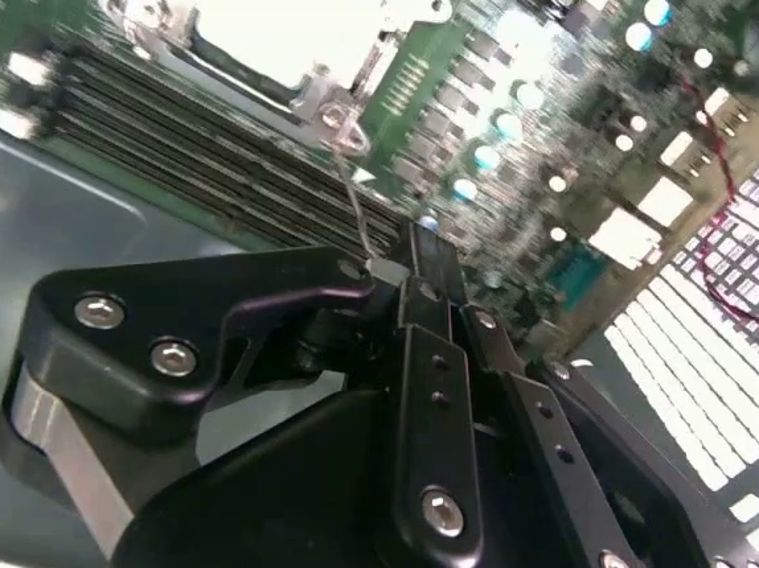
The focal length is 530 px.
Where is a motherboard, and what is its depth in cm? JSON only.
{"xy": [515, 110], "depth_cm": 20.1}
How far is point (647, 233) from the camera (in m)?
0.197
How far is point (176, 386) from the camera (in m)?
0.066
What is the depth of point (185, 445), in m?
0.071
